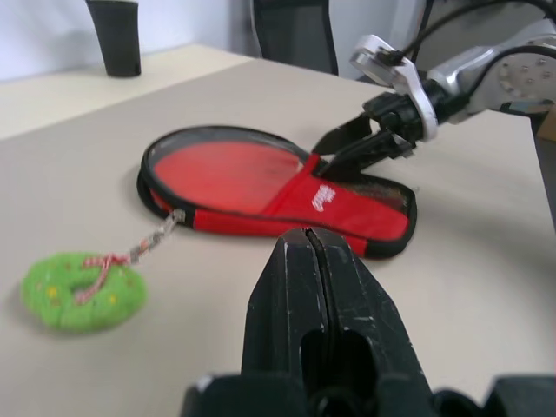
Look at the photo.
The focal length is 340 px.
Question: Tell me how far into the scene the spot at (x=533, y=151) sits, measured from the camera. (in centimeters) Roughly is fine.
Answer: 48 cm

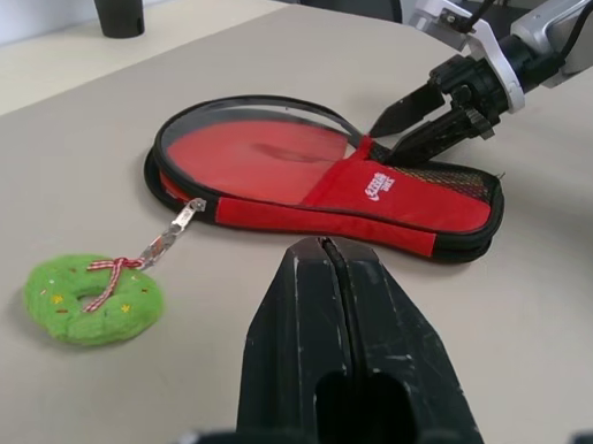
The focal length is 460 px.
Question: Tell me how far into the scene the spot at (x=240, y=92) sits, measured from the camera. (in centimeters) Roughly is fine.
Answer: 50 cm

